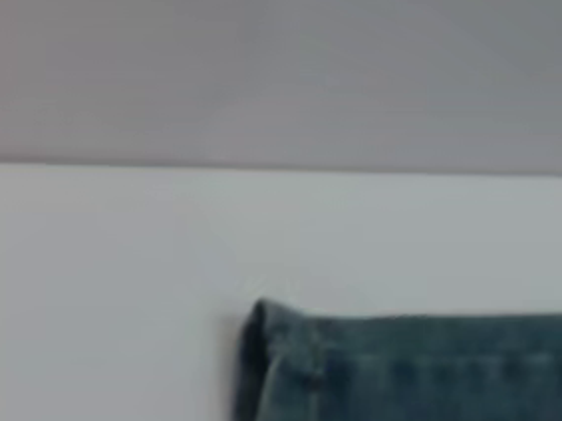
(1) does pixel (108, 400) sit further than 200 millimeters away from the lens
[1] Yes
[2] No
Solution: 1
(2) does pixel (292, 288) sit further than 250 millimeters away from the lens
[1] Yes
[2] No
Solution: 1
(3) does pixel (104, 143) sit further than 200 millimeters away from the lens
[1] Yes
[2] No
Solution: 1
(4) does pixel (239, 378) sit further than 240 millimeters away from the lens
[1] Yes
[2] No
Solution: 1
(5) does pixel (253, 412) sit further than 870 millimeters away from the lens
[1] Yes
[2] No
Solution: 2
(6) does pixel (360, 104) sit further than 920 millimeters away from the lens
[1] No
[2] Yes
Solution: 1
